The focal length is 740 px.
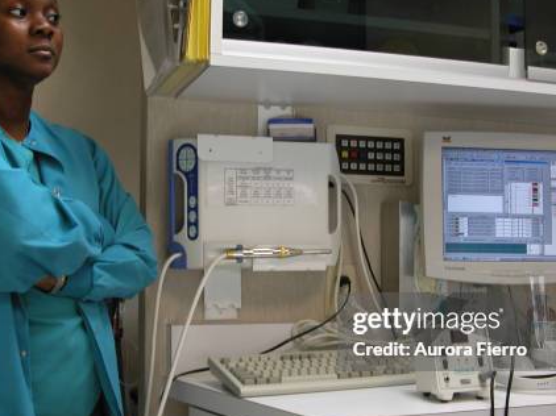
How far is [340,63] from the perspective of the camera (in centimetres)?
143

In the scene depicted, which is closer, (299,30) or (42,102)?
(299,30)

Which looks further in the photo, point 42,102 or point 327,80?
point 42,102

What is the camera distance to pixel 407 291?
173cm

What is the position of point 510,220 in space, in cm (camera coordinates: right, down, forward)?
(53, 3, 170)

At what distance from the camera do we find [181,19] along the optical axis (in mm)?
1327

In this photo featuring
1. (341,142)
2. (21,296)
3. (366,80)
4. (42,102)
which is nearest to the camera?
(21,296)

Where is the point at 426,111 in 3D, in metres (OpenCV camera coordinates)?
(0.36, -0.23, 1.80)

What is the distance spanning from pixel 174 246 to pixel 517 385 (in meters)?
0.74

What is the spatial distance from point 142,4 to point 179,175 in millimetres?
381

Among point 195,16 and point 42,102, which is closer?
point 195,16

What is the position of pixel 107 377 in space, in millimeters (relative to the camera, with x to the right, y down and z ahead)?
(-306, 304, 1308)

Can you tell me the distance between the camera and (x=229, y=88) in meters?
1.56

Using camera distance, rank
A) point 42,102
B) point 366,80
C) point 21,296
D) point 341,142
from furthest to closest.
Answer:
point 42,102 > point 341,142 > point 366,80 > point 21,296

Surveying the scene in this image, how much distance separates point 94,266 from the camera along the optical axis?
1273 mm

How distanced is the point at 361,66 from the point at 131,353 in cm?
97

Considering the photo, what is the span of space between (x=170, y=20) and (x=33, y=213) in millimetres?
453

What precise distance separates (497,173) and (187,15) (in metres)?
0.81

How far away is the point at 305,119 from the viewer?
170cm

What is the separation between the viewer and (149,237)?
1.44 m

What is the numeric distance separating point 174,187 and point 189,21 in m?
0.42

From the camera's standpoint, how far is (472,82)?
59.9 inches

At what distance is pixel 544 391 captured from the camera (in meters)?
1.34
